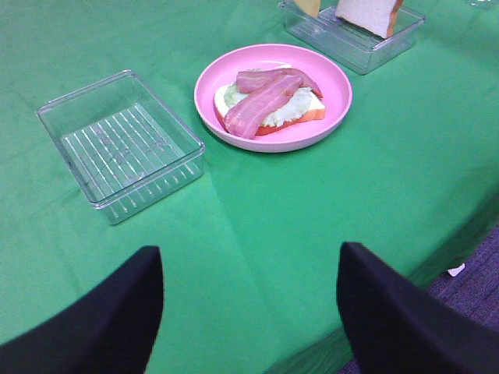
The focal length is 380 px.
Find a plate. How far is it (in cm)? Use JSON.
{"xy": [259, 56], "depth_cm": 58.5}
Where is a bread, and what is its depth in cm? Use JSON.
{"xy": [375, 15], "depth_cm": 62.8}
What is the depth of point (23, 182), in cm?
46.6
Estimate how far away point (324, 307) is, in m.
0.356
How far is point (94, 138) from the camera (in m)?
0.512
